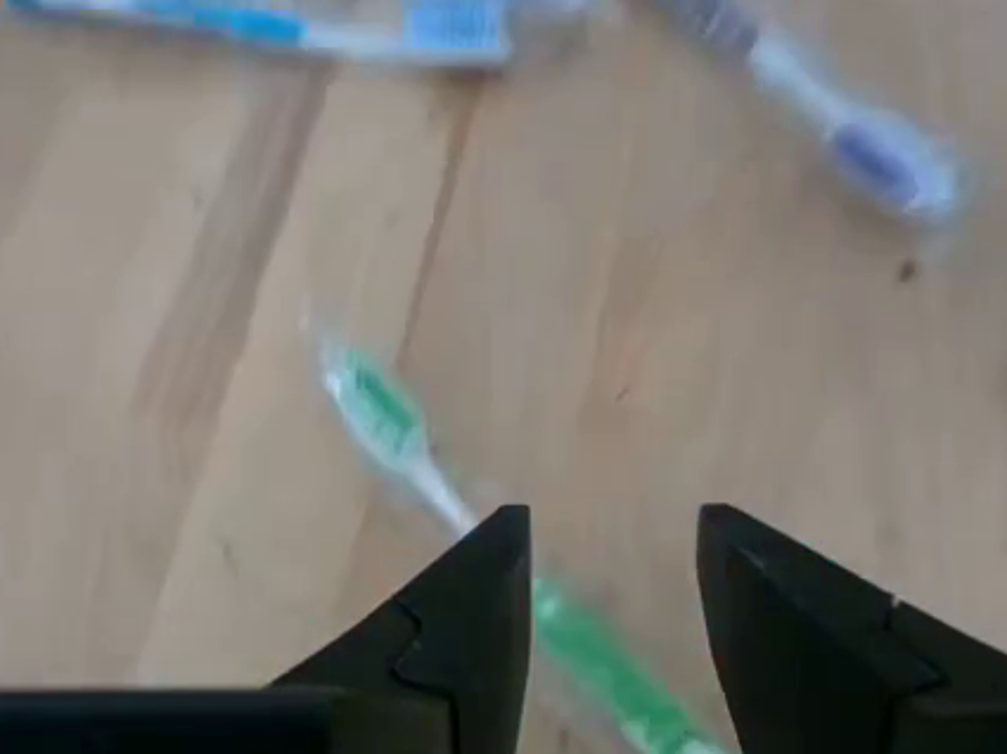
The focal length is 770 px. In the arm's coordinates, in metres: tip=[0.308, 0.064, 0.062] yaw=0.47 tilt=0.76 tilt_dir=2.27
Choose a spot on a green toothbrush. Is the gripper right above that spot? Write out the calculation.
Green toothbrush: pixel (595, 660)
Going straight down, the gripper lands at: (644, 590)
Offset right in the image: about -0.010 m
Offset up in the image: about -0.014 m
Image right, in the arm's axes = (cos(yaw), sin(yaw)) = (cos(0.47), sin(0.47)) = (0.892, 0.453)
Image up, in the arm's axes = (-sin(yaw), cos(yaw)) = (-0.453, 0.892)
Move = offset right * image right + offset up * image up = -0.010 * (0.892, 0.453) + (-0.014) * (-0.453, 0.892) = (-0.003, -0.017) m
Goal = tip + move = (0.308, 0.064) + (-0.003, -0.017) = (0.305, 0.047) m
Distance to move = sqrt((-0.003)^2 + (-0.017)^2) = 0.017 m
Lined up (within 0.02 m)? 0.017 < 0.02, so yes
